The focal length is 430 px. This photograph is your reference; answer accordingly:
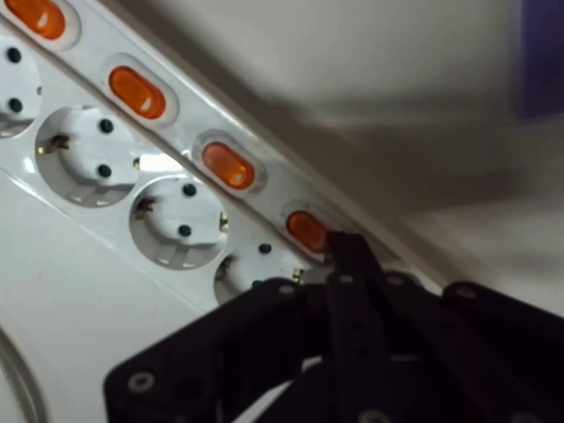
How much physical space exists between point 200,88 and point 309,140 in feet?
0.197

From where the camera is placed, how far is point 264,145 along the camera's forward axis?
0.534ft

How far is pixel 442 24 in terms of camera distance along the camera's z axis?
182 mm

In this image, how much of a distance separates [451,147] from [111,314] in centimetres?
19.0

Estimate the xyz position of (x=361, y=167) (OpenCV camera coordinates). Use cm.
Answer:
(3.7, -2.1, 20.2)

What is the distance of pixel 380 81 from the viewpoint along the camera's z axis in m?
0.189

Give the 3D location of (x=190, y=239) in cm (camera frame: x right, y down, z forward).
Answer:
(-4.0, 1.3, 18.9)

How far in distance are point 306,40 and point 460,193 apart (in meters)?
0.101

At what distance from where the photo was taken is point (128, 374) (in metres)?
0.086

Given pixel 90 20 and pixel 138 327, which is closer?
pixel 90 20

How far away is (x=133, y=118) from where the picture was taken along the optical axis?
0.158m

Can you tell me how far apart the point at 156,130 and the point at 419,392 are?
123 millimetres

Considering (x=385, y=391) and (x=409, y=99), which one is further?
(x=409, y=99)

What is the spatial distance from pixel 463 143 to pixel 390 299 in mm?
111

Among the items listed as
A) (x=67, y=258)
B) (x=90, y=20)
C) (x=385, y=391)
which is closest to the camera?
(x=385, y=391)

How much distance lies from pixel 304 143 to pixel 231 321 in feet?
0.365

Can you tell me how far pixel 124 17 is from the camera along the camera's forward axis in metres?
0.154

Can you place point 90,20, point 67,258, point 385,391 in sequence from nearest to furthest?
1. point 385,391
2. point 90,20
3. point 67,258

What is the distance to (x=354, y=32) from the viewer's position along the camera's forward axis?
182 millimetres

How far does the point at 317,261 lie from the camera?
177 millimetres

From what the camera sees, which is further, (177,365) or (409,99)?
(409,99)

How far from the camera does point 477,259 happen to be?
21.9 cm

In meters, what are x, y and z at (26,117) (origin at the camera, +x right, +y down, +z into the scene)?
(-0.102, -0.038, 0.169)
